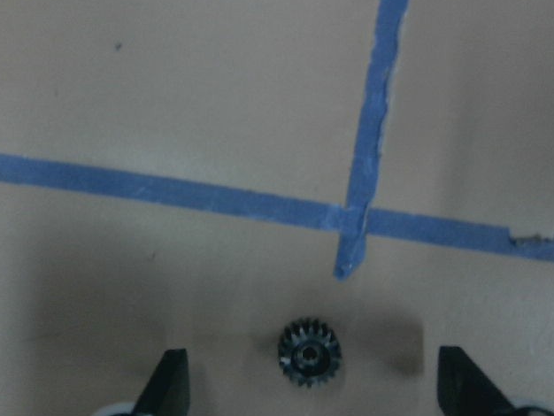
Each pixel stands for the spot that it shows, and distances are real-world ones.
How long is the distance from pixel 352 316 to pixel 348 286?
0.011m

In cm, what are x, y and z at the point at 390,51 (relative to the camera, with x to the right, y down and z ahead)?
(4.0, -5.5, 14.5)

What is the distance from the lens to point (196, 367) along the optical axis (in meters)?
0.153

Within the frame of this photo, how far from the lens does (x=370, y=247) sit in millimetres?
149

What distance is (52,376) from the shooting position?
15.4cm

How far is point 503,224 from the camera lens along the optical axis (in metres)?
0.148

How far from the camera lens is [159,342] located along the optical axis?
0.153 meters

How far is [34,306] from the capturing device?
153mm

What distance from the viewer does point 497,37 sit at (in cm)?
14.4

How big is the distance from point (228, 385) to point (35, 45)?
0.142 m

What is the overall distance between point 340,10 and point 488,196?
8.5 centimetres

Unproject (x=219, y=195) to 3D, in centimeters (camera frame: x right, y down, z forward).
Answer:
(-2.1, -0.5, 14.9)

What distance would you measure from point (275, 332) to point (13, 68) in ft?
0.441

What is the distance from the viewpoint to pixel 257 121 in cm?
14.7

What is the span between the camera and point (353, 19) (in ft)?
0.473

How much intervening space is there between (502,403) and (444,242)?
0.184 feet

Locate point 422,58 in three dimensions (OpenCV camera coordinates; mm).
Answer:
(51, -53, 145)

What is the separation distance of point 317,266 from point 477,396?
0.063 m
